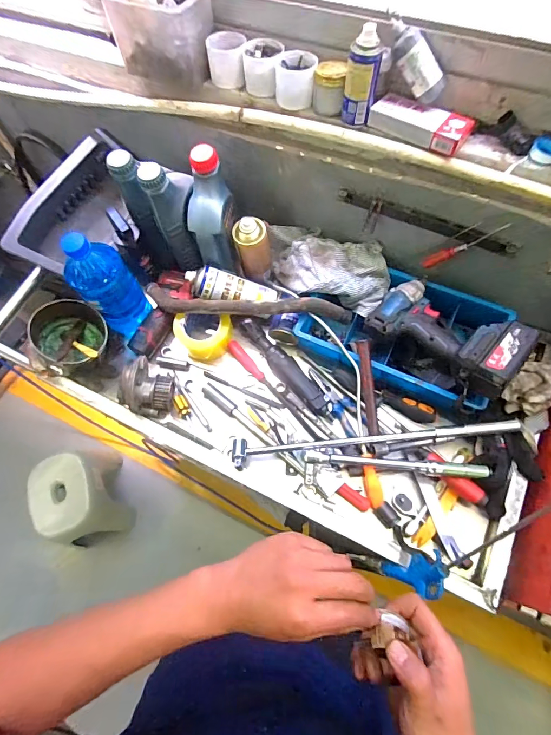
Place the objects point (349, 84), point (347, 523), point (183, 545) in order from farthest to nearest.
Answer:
point (183, 545), point (347, 523), point (349, 84)

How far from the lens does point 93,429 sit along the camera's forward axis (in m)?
1.542

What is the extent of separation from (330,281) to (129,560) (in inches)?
51.56

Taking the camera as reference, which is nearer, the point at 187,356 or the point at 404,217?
the point at 404,217

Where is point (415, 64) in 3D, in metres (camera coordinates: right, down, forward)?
(0.188, -0.408, 0.507)

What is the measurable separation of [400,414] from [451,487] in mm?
148

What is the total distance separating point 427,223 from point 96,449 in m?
1.453

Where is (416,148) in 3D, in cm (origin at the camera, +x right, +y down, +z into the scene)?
(20.7, -32.1, 55.1)

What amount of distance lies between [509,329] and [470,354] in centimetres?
7.3

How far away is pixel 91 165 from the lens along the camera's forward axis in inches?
30.97

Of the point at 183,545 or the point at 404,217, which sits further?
the point at 183,545

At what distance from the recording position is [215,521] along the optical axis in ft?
4.698

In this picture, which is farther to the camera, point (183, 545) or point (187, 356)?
point (183, 545)

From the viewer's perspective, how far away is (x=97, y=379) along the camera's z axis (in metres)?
0.761

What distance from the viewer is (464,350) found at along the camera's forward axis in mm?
570

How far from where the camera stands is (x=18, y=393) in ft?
5.677

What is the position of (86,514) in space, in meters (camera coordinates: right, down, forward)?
(-0.635, 0.493, 1.263)

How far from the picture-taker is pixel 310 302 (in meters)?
0.680

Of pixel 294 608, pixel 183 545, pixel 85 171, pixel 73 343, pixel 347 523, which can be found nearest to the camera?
pixel 294 608

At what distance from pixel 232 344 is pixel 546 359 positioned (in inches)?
23.35

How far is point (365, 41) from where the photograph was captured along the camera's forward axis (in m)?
0.490

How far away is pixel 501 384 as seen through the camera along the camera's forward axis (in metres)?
0.536

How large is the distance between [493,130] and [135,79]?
1.976 feet
